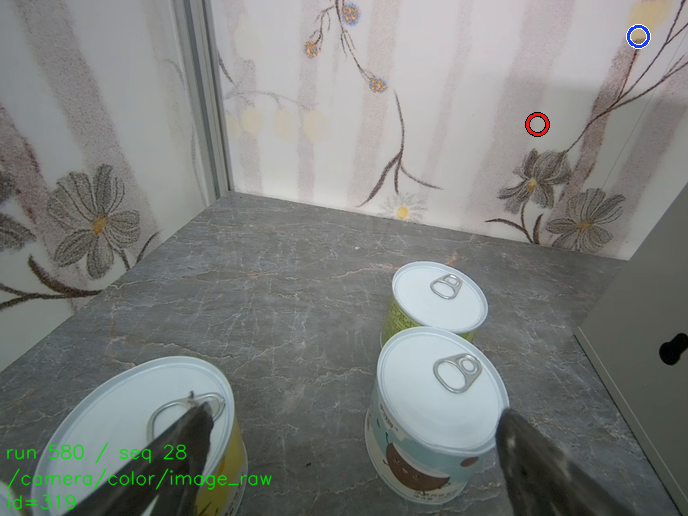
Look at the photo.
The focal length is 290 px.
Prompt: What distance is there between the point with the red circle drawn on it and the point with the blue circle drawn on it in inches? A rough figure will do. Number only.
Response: 5

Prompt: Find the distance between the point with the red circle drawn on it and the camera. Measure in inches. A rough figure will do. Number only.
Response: 16

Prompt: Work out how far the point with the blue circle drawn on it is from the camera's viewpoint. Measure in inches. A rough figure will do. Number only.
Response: 13

